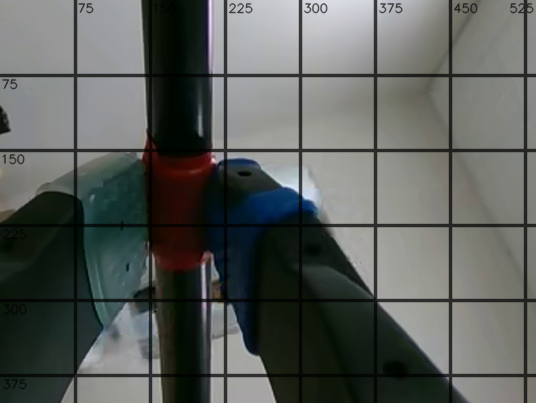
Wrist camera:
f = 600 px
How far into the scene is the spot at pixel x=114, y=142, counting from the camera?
2.33 meters

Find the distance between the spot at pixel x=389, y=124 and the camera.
2.86 meters

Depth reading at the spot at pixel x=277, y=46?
2.15 meters

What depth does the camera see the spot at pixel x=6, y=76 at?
1.72 meters

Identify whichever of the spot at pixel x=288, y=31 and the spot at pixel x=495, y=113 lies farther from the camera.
the spot at pixel x=495, y=113

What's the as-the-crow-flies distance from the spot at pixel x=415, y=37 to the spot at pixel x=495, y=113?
0.45 meters

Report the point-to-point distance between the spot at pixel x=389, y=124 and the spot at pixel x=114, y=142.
1.31 meters

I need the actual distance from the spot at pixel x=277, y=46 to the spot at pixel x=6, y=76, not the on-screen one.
0.94 meters

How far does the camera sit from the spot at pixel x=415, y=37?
2.46 meters

